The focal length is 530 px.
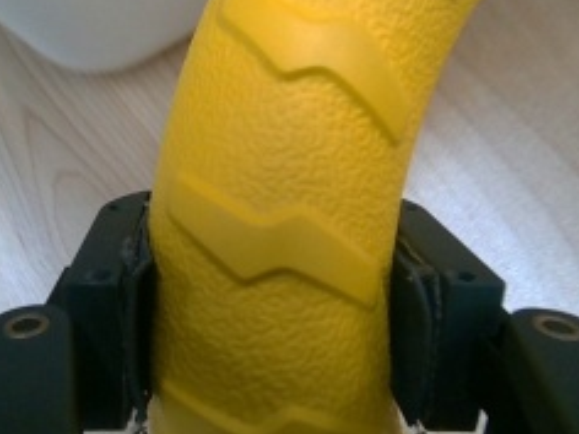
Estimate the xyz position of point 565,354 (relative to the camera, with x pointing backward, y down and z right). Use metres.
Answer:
(-0.068, 0.016, 0.032)

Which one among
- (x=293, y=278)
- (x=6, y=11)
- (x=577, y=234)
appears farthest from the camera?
(x=577, y=234)

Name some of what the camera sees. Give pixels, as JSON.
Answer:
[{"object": "yellow ring", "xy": [300, 131]}]

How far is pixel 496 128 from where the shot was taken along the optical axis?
175 millimetres

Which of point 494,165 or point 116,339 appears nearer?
point 116,339

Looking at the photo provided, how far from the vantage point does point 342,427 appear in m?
0.071

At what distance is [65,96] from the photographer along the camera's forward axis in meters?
0.189

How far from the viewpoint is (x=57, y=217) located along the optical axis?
0.595 feet

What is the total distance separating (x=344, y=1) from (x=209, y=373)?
0.049 m

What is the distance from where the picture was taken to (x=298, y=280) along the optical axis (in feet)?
0.219

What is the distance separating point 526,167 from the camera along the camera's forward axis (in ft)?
0.564

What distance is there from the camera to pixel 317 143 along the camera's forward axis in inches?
2.47

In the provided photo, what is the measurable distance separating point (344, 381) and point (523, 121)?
13.2cm

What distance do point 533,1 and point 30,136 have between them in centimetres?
17.8

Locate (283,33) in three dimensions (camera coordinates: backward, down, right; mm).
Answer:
(-62, -21, -1)

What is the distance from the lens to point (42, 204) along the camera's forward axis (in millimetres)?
183

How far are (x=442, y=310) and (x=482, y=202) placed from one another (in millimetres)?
106

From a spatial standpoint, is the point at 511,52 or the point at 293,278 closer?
the point at 293,278
